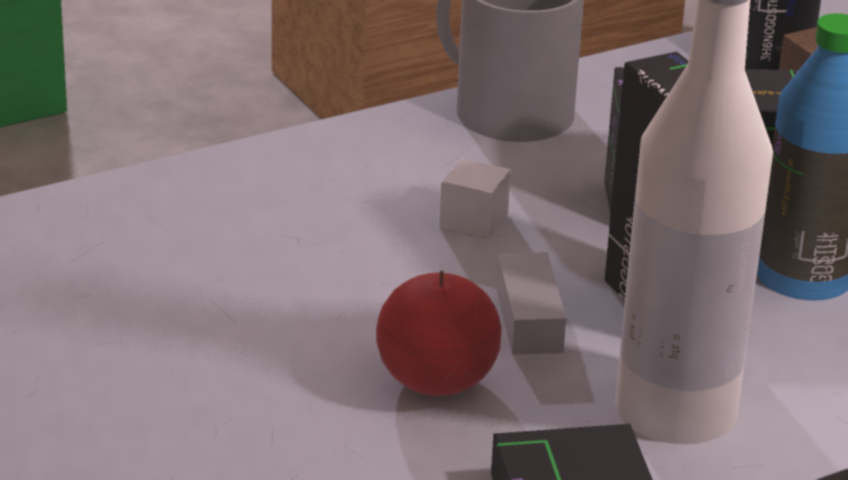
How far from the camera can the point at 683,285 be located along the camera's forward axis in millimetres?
1312

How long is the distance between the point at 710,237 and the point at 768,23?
19.26 inches

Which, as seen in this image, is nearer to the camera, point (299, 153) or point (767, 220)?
point (767, 220)

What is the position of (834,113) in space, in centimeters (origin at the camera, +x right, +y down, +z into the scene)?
(26.2, -8.1, 144.1)

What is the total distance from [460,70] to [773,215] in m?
0.30

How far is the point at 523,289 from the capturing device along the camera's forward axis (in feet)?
4.79

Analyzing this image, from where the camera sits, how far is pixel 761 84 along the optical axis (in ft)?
5.14

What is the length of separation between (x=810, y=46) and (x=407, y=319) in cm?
46.1

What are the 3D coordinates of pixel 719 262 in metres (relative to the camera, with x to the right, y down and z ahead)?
(0.170, 0.013, 1.303)

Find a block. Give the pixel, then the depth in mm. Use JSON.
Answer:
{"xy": [530, 303], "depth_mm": 1448}

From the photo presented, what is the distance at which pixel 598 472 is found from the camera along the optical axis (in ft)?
4.25

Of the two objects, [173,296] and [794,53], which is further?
[794,53]

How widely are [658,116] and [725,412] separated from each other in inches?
7.78

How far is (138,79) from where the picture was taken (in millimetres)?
3019

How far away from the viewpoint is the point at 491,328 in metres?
1.38

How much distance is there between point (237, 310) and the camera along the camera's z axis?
4.848 feet

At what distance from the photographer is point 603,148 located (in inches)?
66.02
